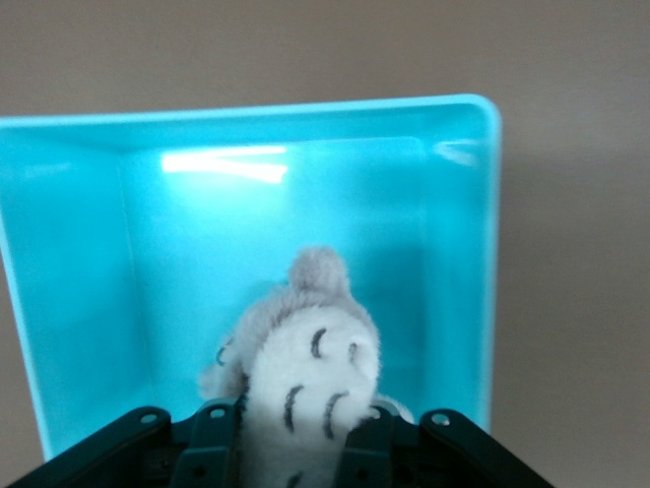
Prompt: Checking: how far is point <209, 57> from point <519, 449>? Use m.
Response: about 0.386 meters

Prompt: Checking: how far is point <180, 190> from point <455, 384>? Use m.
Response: about 0.231 meters

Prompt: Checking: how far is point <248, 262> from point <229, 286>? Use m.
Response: about 0.024 meters

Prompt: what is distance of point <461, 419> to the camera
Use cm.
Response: about 11.4 centimeters

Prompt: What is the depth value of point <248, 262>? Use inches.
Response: about 11.5 inches

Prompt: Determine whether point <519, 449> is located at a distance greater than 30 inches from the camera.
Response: nope

